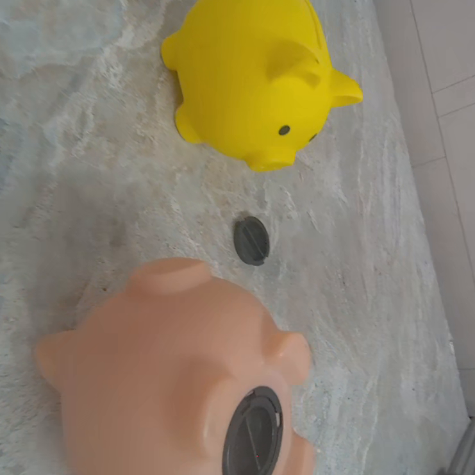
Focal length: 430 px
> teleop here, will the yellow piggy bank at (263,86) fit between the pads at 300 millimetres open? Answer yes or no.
yes
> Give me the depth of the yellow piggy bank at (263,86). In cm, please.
25.5
